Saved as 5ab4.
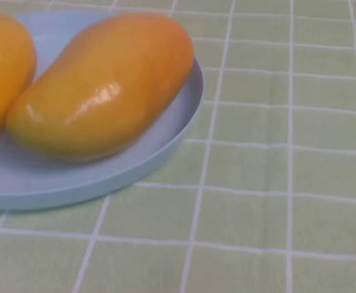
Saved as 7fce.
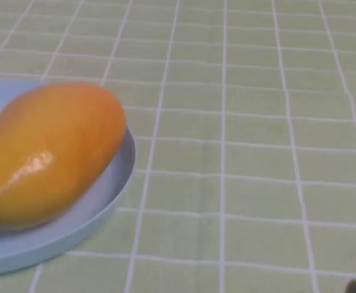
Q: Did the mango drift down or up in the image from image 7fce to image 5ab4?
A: up
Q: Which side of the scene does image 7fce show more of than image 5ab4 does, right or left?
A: right
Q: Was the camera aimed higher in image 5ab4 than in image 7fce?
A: no
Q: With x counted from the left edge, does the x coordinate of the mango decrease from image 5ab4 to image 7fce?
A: yes
